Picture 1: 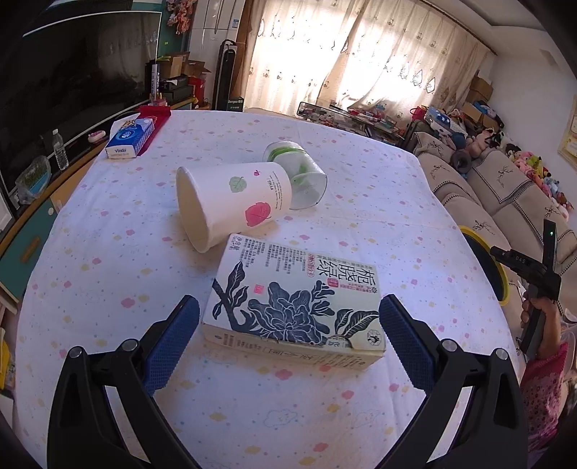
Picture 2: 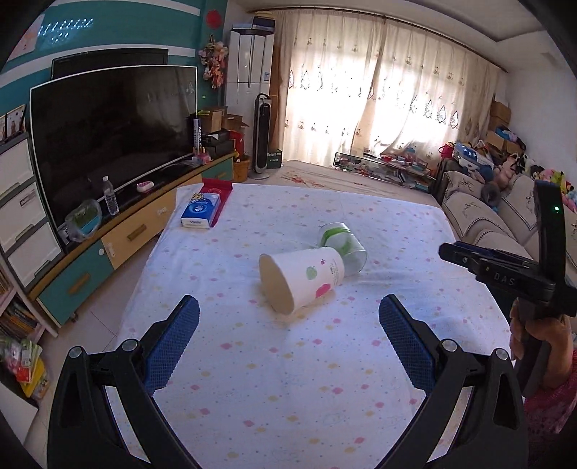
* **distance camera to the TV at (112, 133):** 982 millimetres
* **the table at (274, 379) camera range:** 184 millimetres
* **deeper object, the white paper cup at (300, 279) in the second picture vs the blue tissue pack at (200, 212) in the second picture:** the blue tissue pack
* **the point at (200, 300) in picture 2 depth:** 250 millimetres
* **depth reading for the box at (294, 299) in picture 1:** 132 millimetres
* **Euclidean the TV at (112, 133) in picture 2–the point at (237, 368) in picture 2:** 1562 millimetres
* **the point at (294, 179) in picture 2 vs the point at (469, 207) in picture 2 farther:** the point at (294, 179) in picture 2
